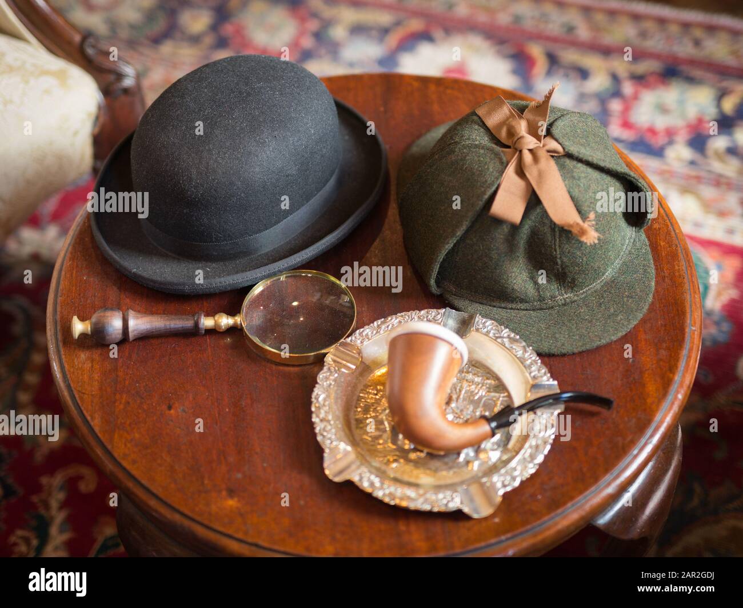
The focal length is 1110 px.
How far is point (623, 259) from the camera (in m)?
0.990
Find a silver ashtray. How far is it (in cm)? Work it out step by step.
Location: (468, 400)
Edges: (312, 420), (562, 409)
Size in the image = √((562 - 312)² + (420 - 409)²) = 250 px
True size ≈ 20.3 cm
Distance from the camera = focal length · true size / size in the image = 1110 · 20.3 / 250 = 90.1 cm
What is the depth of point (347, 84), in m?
1.195
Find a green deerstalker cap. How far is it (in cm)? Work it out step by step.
Location: (534, 248)
Edges: (402, 163), (649, 302)
Size in the image = √((649 - 402)² + (302 - 163)²) = 283 px
True size ≈ 24.7 cm
Distance from the camera = focal length · true size / size in the image = 1110 · 24.7 / 283 = 96.9 cm
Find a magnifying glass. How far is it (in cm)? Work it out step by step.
Location: (260, 316)
Edges: (71, 328), (354, 312)
Size in the image = √((354 - 71)² + (328 - 312)²) = 283 px
True size ≈ 24.8 cm
Distance from the camera = focal length · true size / size in the image = 1110 · 24.8 / 283 = 97.3 cm
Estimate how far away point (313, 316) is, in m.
0.978
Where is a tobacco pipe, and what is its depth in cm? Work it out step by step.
Location: (431, 388)
Edges: (388, 370), (609, 408)
Size in the image = √((609 - 388)² + (408 - 370)²) = 224 px
True size ≈ 17.6 cm
Distance from the camera = focal length · true size / size in the image = 1110 · 17.6 / 224 = 87.2 cm
